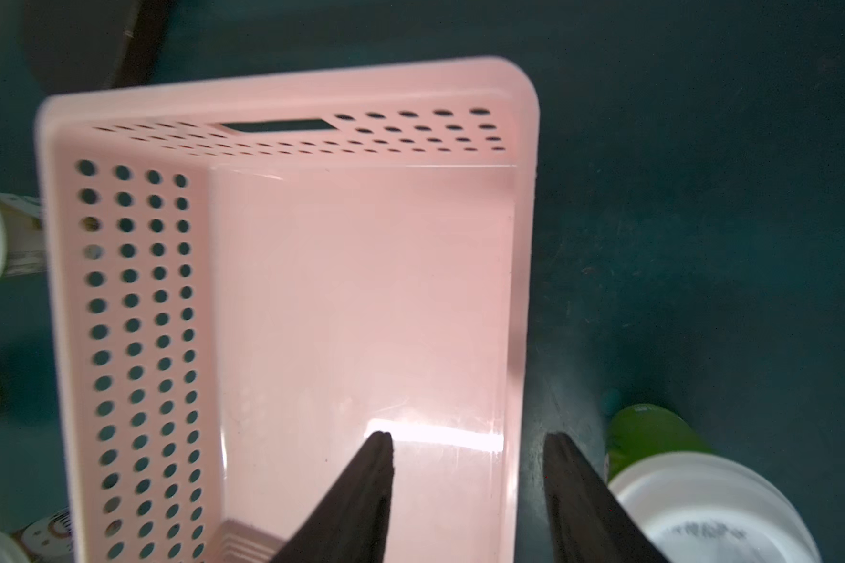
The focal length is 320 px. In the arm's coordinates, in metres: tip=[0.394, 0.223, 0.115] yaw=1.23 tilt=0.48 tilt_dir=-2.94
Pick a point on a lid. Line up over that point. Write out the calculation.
Lid: at (701, 504)
Going straight down, the gripper lands at: (507, 352)
Gap right in the picture ~ 0.073 m
Gap up in the picture ~ -0.022 m
Picture right, in the arm's axes = (cos(yaw), sin(yaw)) = (cos(1.23), sin(1.23)) = (0.334, 0.942)
Picture up, in the arm's axes = (-sin(yaw), cos(yaw)) = (-0.942, 0.334)
Move = gap right * picture right + gap up * picture up = 0.073 * (0.334, 0.942) + (-0.022) * (-0.942, 0.334) = (0.045, 0.061) m
Goal = tip + move = (0.394, 0.223) + (0.045, 0.061) = (0.439, 0.284) m
Length of the move = sqrt(0.045**2 + 0.061**2) = 0.076 m
Lined up to begin with (within 0.02 m)? 0.076 >= 0.02, so no
